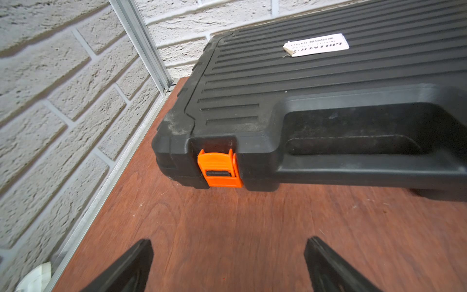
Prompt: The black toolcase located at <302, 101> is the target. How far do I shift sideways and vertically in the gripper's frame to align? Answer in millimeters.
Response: 63 millimeters to the right / 58 millimeters up.

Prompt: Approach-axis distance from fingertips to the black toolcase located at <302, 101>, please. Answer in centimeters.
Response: 8.2 centimeters.

